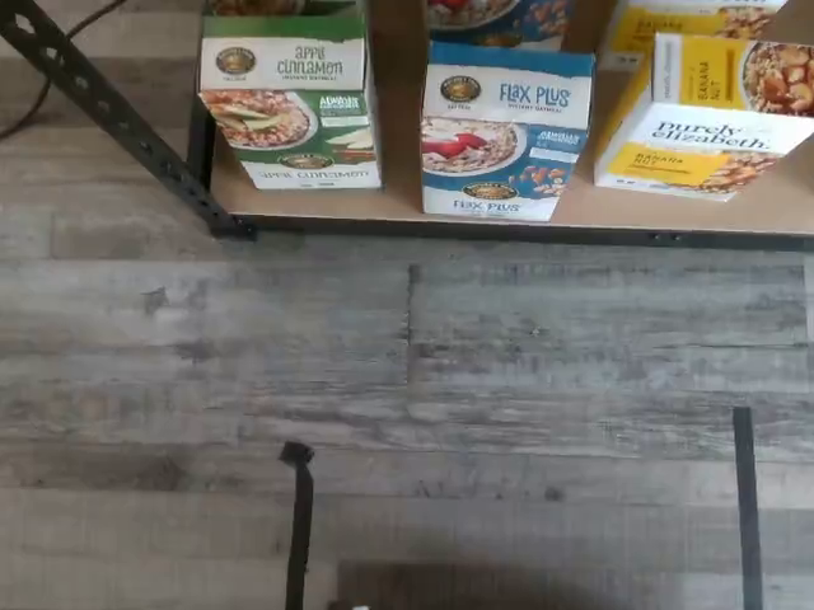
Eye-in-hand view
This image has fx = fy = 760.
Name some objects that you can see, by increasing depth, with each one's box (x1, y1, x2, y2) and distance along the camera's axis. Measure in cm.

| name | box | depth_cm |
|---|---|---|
| green oatmeal box | [198, 0, 382, 189] | 57.2 |
| blue oatmeal box | [421, 42, 595, 221] | 57.6 |
| yellow white cereal box | [595, 34, 814, 201] | 57.8 |
| black tape strip | [733, 408, 763, 610] | 80.2 |
| black tape strip | [280, 442, 313, 610] | 81.2 |

